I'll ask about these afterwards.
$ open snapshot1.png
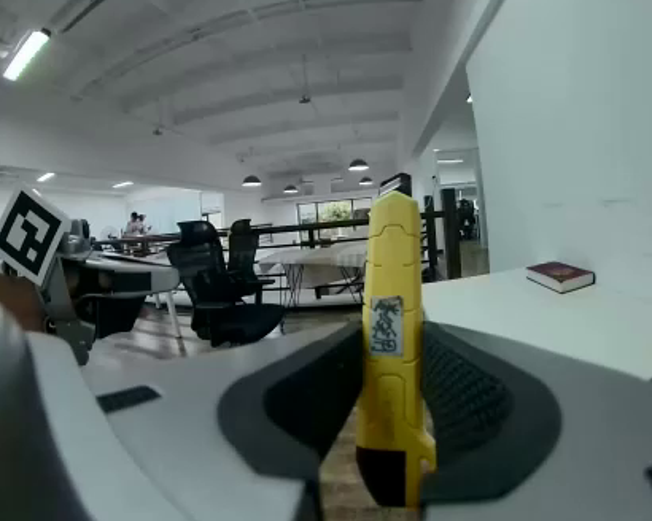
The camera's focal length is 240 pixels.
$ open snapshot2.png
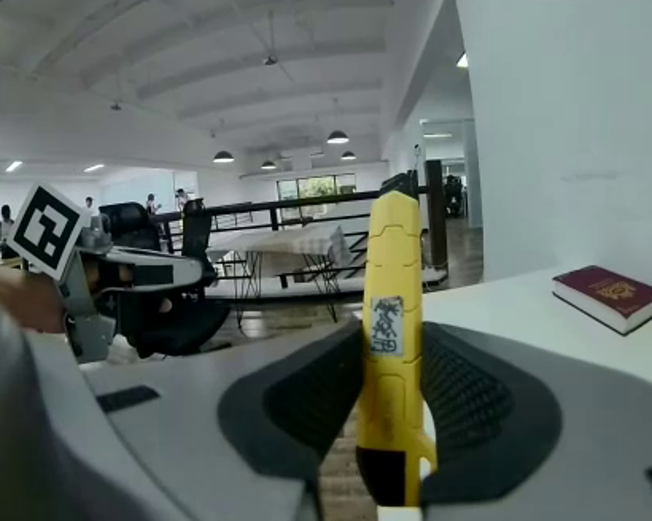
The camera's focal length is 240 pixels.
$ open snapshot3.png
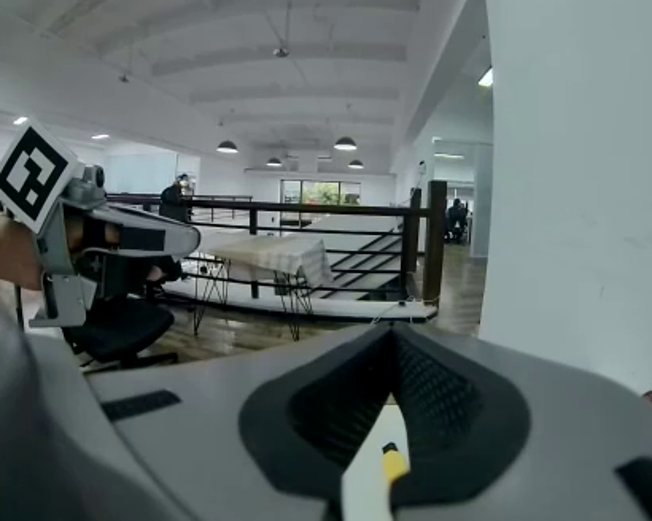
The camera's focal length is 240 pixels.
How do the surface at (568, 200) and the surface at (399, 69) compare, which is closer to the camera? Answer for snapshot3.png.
Pretty sure it's the surface at (568, 200).
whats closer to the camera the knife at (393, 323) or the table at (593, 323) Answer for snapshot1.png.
The knife sits closer.
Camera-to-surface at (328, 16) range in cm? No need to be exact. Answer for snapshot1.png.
About 221 cm.
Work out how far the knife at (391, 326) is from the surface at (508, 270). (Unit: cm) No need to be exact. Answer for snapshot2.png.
About 109 cm apart.
